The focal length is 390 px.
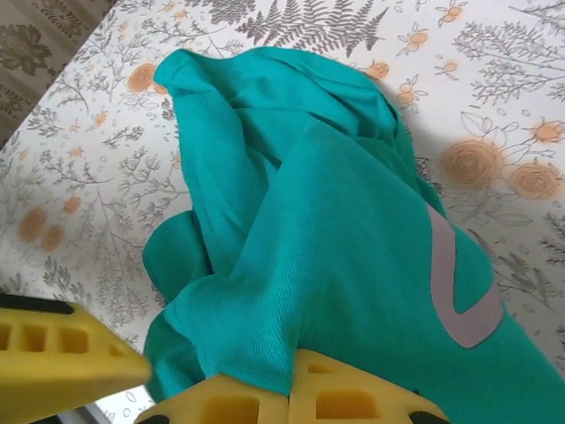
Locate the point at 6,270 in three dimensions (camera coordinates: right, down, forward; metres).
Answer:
(-0.291, 0.062, 0.403)

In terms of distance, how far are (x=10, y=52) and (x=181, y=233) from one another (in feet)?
1.396

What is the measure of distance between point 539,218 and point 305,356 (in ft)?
0.754

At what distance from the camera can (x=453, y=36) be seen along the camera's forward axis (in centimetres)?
32.1

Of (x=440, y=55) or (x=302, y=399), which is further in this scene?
(x=440, y=55)

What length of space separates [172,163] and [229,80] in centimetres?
9.6

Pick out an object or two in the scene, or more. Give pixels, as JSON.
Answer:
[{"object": "shirt", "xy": [310, 222]}]

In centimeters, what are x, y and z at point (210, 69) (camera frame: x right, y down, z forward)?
(-7.0, -13.8, 37.8)

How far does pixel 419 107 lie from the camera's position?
0.307 metres

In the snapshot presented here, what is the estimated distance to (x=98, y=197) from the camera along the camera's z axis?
395 millimetres

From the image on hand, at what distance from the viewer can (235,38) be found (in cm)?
41.2

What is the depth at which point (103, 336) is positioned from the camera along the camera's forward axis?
0.465ft

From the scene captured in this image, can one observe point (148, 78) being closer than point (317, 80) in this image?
No

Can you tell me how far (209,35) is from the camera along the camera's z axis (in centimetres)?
43.0

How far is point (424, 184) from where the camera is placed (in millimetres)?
266

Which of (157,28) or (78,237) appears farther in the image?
(157,28)

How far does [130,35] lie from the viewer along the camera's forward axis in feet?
1.585

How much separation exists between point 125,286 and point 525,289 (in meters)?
0.308
